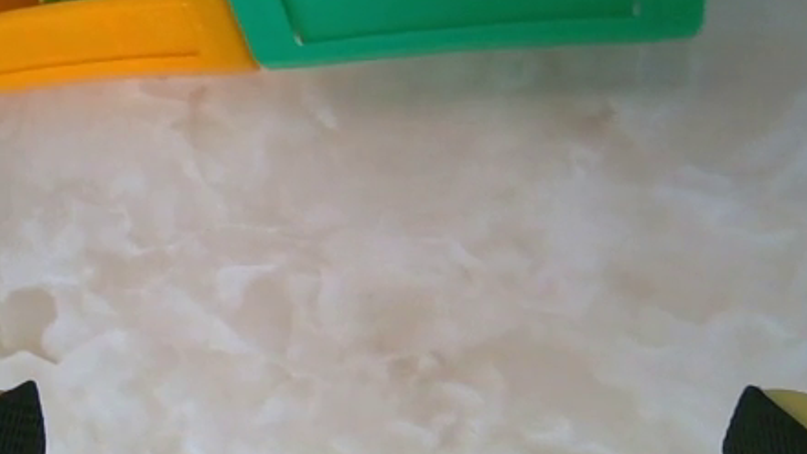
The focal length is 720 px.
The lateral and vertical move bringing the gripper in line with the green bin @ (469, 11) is 23mm right and 26mm up.
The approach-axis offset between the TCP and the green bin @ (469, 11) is 110mm.
